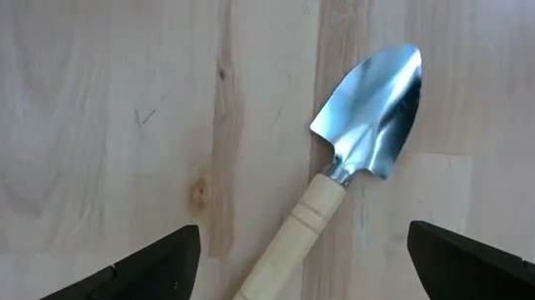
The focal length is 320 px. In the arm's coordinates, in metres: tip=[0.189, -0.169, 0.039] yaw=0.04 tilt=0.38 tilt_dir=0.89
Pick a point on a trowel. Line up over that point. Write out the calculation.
Trowel: pixel (364, 118)
Spot straight below the gripper: (271, 213)
Error right in the image ≈ 0.044 m
Error up in the image ≈ 0.045 m
Image right, in the arm's axes = (cos(yaw), sin(yaw)) = (cos(0.04), sin(0.04)) = (0.999, 0.040)
Image up, in the arm's axes = (-sin(yaw), cos(yaw)) = (-0.040, 0.999)
Move = error right * image right + error up * image up = 0.044 * (0.999, 0.040) + 0.045 * (-0.040, 0.999) = (0.042, 0.047) m
New position = tip + move = (0.189, -0.169) + (0.042, 0.047) = (0.231, -0.122) m
Distance to move = sqrt(0.042^2 + 0.047^2) = 0.063 m
Already lined up (within 0.02 m)? 0.063 >= 0.02, so no
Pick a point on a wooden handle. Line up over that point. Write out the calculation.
Wooden handle: pixel (286, 252)
Spot straight below the gripper: (271, 213)
Error right in the image ≈ 0.003 m
Error up in the image ≈ -0.015 m
Image right, in the arm's axes = (cos(yaw), sin(yaw)) = (cos(0.04), sin(0.04)) = (0.999, 0.040)
Image up, in the arm's axes = (-sin(yaw), cos(yaw)) = (-0.040, 0.999)
Move = error right * image right + error up * image up = 0.003 * (0.999, 0.040) + (-0.015) * (-0.040, 0.999) = (0.004, -0.015) m
New position = tip + move = (0.189, -0.169) + (0.004, -0.015) = (0.193, -0.184) m
Distance to move = sqrt(0.004^2 + (-0.015)^2) = 0.016 m
Already lined up (within 0.02 m)? 0.016 < 0.02, so yes
